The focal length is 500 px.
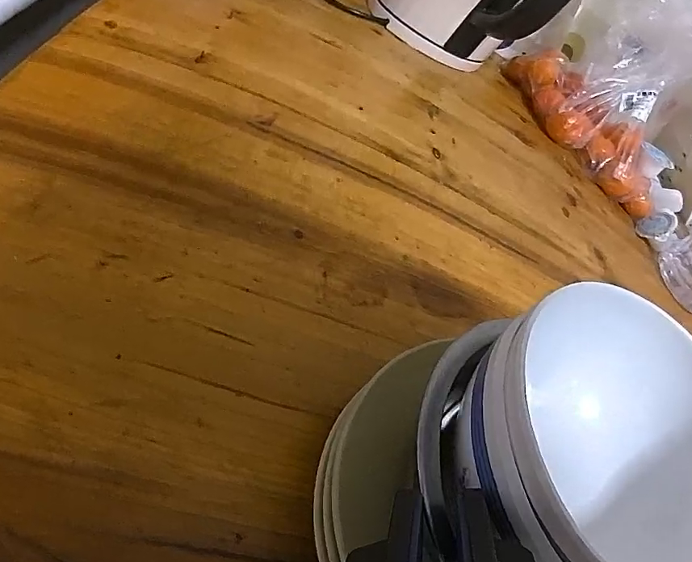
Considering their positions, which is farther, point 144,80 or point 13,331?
point 144,80

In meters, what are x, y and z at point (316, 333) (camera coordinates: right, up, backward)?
(-0.013, -0.022, -0.211)

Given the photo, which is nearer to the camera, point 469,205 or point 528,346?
point 528,346

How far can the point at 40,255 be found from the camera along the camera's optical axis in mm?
172

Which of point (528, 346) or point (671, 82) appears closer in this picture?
point (528, 346)

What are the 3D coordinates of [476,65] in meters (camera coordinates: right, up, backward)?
(0.129, 0.239, -0.491)

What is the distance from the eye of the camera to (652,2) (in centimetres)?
38.5

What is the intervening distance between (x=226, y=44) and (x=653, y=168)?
48.1 centimetres

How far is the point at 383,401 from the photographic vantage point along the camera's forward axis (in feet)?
0.537

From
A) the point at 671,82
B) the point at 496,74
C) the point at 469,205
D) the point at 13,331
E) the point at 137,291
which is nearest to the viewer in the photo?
the point at 13,331

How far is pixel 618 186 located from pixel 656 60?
15.8cm

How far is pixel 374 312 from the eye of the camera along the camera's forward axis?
9.15 inches

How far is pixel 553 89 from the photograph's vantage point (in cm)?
49.3

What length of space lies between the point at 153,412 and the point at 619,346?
16.2 centimetres

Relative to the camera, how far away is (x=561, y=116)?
47.9cm

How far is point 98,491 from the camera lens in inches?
5.36

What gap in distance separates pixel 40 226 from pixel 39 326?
0.047m

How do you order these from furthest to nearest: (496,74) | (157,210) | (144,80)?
(496,74)
(144,80)
(157,210)

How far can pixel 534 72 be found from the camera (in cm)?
50.4

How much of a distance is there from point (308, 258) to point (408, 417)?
0.097 meters

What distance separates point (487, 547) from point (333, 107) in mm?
293

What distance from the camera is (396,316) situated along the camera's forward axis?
23.8 centimetres

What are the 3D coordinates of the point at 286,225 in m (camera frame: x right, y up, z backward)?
(-0.029, 0.027, -0.238)
